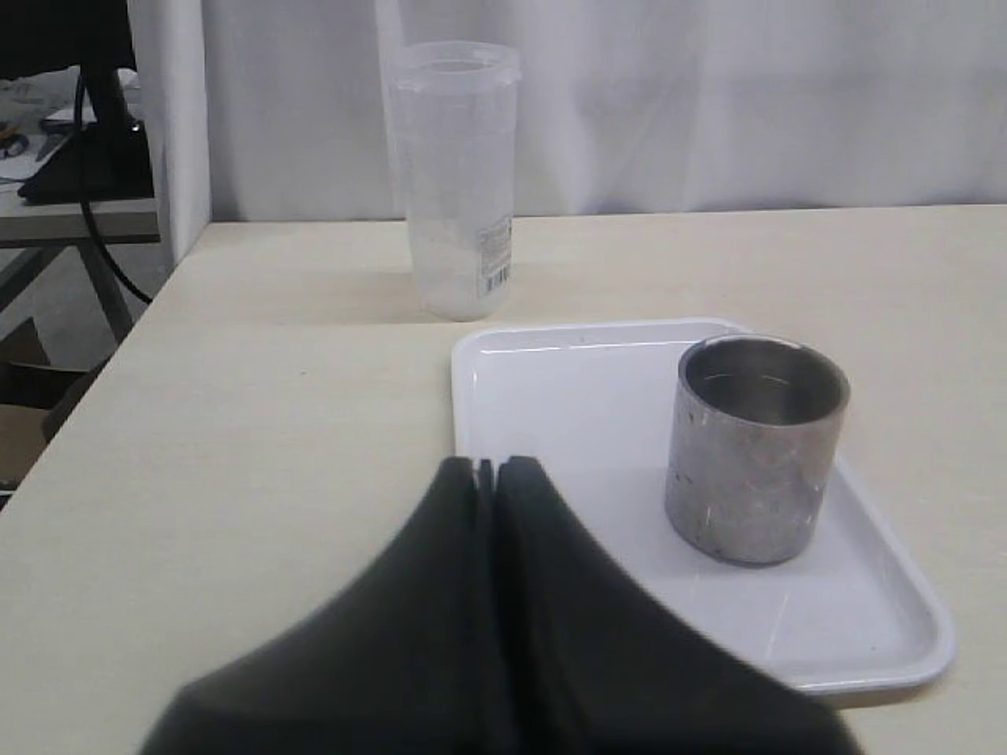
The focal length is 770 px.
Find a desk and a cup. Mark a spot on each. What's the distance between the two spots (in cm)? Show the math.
Desk: pixel (73, 216), depth: about 71.7 cm
Cup: pixel (756, 449), depth: about 32.0 cm
Offset across the image: about 52.1 cm
Depth offset = 71.7 - 32.0 = 39.7 cm
Total distance = sqrt(offset across the image^2 + depth offset^2) = sqrt(52.1^2 + 39.7^2) = 65.5 cm
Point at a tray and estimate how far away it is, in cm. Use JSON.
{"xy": [551, 395], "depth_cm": 45.7}
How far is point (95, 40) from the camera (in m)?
0.697
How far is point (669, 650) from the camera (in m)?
0.065
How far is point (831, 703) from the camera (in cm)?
29.1
